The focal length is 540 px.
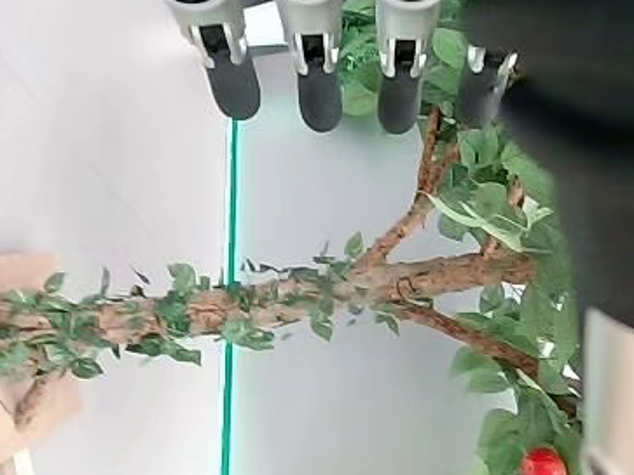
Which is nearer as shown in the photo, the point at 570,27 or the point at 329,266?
the point at 570,27

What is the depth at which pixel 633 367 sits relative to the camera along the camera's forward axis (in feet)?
0.20

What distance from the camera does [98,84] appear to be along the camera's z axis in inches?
36.31

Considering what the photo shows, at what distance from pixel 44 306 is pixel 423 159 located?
40.6 centimetres

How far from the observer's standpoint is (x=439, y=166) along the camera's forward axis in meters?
0.51

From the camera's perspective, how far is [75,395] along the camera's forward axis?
672mm

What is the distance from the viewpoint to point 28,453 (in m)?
0.60

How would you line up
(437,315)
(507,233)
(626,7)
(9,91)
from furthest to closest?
(9,91) > (437,315) > (507,233) > (626,7)

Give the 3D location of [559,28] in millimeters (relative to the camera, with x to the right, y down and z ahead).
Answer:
(23, -20, 51)

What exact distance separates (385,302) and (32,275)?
1.344 ft

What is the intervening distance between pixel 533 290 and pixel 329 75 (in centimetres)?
33.8

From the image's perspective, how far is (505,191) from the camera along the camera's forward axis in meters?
0.45

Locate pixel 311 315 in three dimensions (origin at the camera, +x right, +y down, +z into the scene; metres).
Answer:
(-0.004, 0.076, 0.534)

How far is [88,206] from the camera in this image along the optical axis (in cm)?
83.0

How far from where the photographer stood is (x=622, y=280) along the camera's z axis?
5.8 cm

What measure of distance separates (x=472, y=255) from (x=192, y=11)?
1.294 ft

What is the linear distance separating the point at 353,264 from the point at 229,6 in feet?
1.33

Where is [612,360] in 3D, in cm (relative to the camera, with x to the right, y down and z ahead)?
(3.8, 1.6, 6.5)

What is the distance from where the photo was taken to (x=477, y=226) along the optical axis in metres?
0.42

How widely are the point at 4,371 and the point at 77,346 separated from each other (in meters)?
0.07

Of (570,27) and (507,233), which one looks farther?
(507,233)

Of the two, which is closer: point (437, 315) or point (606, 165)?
point (606, 165)

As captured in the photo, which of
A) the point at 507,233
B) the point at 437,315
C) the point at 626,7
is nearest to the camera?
the point at 626,7
